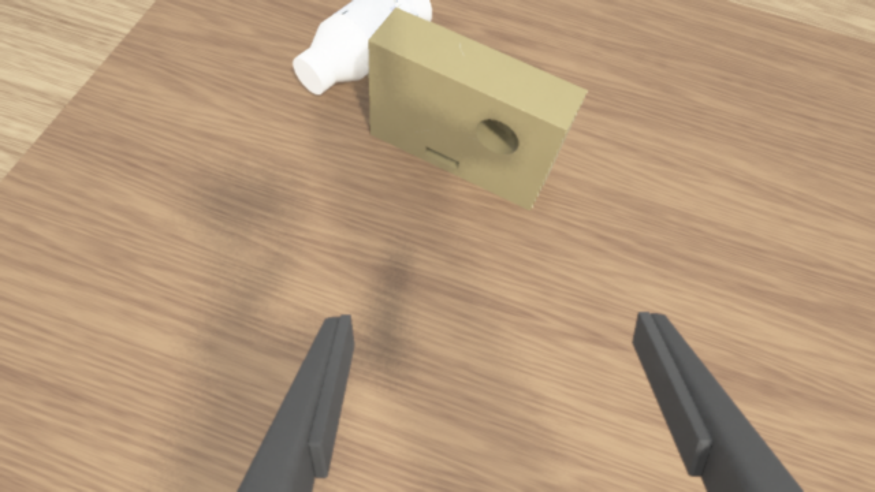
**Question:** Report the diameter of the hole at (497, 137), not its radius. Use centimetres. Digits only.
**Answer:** 3.0

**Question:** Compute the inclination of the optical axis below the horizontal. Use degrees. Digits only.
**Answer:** 62

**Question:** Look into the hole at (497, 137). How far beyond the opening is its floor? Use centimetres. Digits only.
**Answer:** 2.0

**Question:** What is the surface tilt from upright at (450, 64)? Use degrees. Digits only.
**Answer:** 90

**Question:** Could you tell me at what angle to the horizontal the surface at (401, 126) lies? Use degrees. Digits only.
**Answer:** 90

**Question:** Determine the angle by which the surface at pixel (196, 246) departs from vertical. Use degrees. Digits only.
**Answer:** 90

